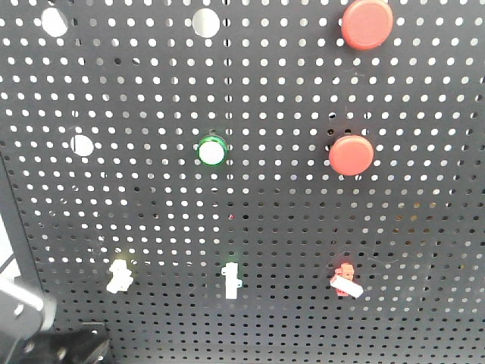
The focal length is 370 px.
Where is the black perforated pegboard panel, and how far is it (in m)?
(195, 181), 0.375 m
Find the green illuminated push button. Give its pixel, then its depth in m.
(212, 150), 0.346 m
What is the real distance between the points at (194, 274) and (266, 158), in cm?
16.4
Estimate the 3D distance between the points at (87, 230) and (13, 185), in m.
0.09
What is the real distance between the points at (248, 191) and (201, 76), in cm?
12.2
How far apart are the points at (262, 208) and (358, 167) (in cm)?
10.6
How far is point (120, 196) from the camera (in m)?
0.39
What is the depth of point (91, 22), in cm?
31.3
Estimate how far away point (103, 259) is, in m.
0.43
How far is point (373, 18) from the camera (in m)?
0.28
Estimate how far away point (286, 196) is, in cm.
37.9
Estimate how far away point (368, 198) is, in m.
0.38
